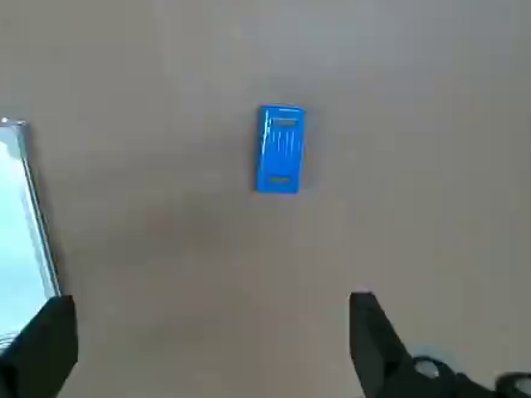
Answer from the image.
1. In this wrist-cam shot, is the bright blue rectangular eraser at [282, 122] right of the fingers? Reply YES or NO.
YES.
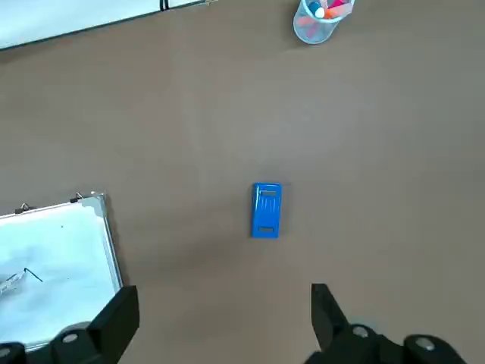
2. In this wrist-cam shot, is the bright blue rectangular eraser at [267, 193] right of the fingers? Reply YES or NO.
YES.
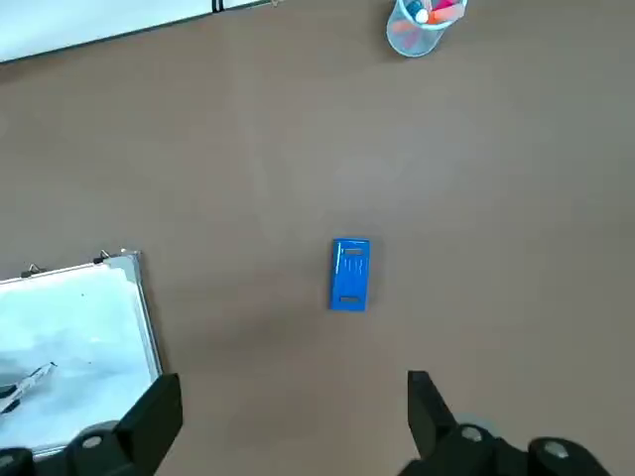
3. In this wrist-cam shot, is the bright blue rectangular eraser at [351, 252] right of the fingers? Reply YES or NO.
YES.
